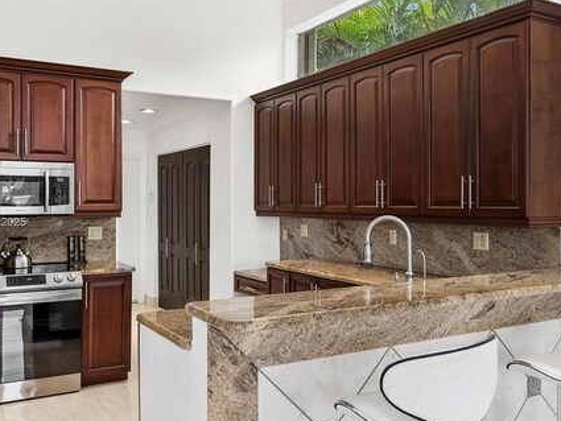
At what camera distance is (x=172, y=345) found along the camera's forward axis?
2.26 metres

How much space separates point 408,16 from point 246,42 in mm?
1626

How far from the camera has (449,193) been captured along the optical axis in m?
3.45

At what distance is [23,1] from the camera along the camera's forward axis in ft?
14.4

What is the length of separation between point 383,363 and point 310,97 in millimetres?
2878

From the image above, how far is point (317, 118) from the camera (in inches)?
182

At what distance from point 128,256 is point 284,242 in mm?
3408

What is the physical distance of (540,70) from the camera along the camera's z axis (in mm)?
3030

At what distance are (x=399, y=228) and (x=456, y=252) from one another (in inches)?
21.6

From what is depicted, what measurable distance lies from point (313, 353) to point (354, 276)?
193cm

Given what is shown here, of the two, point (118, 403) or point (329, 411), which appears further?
point (118, 403)

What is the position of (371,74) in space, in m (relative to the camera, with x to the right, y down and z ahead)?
(0.64, -0.95, 4.06)

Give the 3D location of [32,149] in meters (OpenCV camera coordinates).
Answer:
(-1.82, -0.45, 4.23)

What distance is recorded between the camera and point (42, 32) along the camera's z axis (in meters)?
4.47

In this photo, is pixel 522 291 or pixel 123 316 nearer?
pixel 522 291

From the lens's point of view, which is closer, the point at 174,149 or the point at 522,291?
the point at 522,291

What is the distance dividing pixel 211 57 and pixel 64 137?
1.55 m

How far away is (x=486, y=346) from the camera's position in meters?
1.83

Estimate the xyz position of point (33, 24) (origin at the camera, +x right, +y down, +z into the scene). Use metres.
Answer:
(-1.89, -1.42, 4.43)

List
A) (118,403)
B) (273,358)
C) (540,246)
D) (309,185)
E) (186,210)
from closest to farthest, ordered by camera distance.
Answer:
(273,358)
(540,246)
(118,403)
(309,185)
(186,210)

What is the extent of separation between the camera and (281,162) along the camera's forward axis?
199 inches

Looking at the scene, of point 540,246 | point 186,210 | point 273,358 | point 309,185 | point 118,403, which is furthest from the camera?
point 186,210

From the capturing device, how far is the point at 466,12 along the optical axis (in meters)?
3.90
